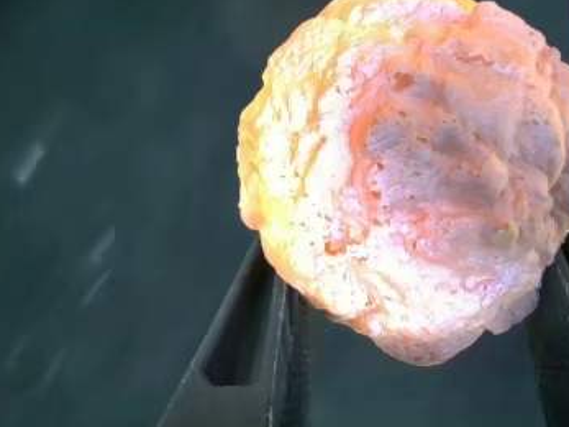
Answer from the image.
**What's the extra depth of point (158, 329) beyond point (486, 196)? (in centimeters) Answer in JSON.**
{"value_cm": 13.9}

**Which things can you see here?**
A lumpy roundish object, black gripper fingers

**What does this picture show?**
A lumpy, roundish pink, white and orange object is brightly lit at the black fingers of a gripper, against a dark greenish background.

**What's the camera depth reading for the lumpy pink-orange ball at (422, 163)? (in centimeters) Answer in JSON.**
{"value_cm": 7.0}

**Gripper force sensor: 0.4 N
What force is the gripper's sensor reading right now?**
0.4 N

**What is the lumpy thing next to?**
The black gripper fingers

